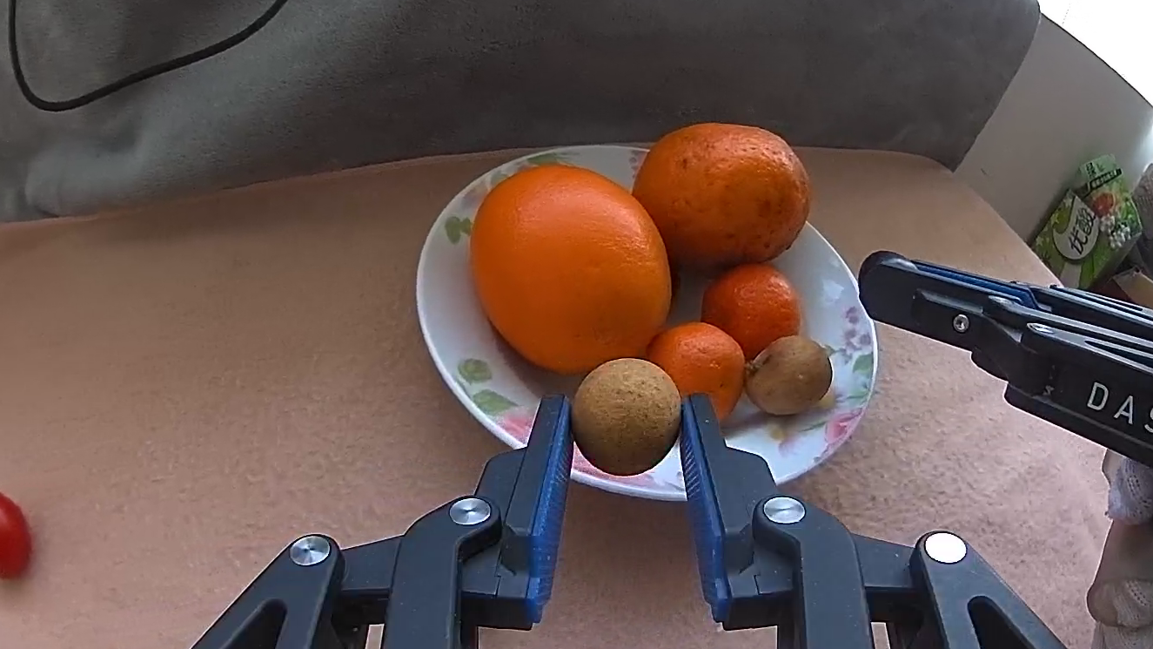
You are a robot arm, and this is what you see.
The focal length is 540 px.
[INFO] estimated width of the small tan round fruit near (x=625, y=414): 0.9 inches
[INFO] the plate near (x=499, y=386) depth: 6.4 inches
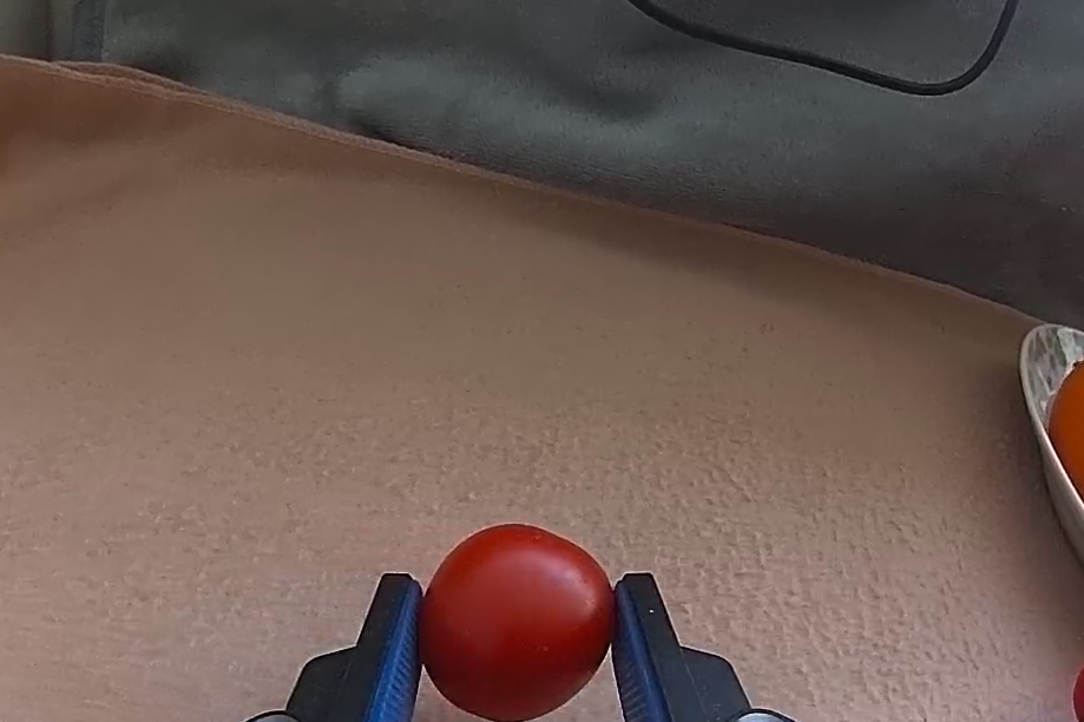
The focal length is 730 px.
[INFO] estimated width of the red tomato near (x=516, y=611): 1.2 inches
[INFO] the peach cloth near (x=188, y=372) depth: 6.8 inches
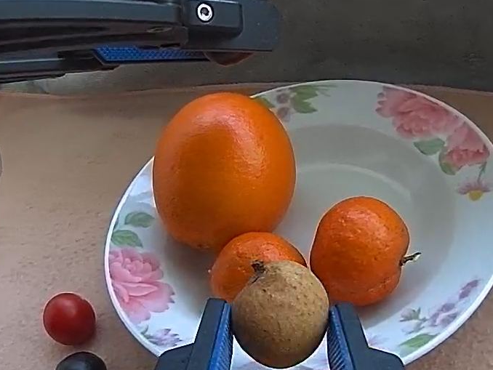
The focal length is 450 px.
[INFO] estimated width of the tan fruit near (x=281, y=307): 1.0 inches
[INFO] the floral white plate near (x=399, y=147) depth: 8.6 inches
